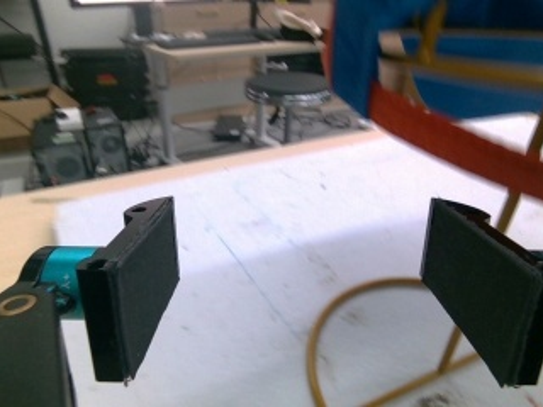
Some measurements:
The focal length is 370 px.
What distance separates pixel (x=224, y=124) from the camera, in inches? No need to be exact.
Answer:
99 in
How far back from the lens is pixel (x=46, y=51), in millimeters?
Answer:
2420 mm
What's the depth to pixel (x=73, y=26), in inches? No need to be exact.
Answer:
100 in
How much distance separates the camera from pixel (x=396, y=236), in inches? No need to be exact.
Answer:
13 in
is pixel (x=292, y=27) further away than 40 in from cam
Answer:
yes
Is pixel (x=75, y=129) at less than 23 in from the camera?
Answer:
no
